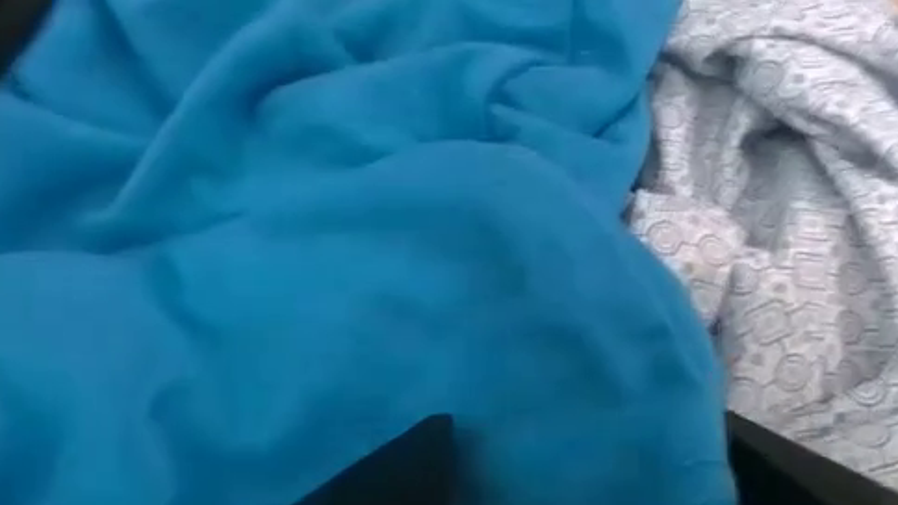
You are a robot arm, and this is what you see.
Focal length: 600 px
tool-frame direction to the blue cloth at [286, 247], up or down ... Up
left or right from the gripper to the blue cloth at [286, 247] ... Left
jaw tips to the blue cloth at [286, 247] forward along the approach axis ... 0.016 meters
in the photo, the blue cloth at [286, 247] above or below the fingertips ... Above
